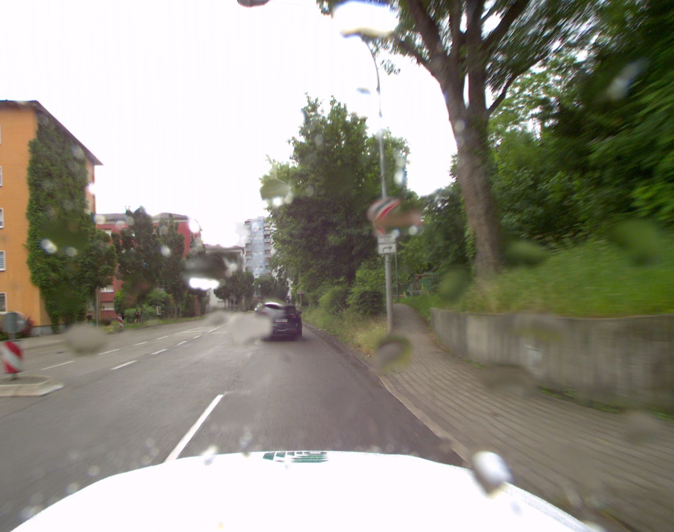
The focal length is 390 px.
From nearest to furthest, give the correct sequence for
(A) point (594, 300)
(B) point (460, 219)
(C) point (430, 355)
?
(A) point (594, 300)
(C) point (430, 355)
(B) point (460, 219)

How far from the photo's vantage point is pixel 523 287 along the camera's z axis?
7.43 metres

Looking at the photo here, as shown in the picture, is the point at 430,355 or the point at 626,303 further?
the point at 430,355

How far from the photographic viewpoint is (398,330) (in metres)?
13.6

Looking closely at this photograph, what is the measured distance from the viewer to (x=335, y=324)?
727 inches

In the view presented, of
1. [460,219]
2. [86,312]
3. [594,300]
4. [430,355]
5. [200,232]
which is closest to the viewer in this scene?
[594,300]

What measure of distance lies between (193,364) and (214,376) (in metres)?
1.84

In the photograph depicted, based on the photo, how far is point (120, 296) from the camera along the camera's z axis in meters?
45.7

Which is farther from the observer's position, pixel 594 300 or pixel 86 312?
pixel 86 312

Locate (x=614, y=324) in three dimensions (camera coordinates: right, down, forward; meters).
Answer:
(3.28, 0.72, 5.11)

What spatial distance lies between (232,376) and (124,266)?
29933 millimetres

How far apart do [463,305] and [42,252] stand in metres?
26.7

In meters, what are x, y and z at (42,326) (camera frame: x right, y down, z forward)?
(-19.85, 3.96, 23.83)

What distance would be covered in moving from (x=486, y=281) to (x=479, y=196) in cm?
248

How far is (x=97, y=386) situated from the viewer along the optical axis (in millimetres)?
6852

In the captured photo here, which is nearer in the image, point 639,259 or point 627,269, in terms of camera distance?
point 627,269

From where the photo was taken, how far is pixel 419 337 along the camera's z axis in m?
12.2

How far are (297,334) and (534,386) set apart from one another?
1110 cm

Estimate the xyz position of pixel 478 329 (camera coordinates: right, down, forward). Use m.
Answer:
(2.81, 1.32, 8.31)

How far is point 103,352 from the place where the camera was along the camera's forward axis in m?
12.1

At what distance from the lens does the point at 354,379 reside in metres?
7.68

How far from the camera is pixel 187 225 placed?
192 ft

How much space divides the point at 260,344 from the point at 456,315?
316 inches
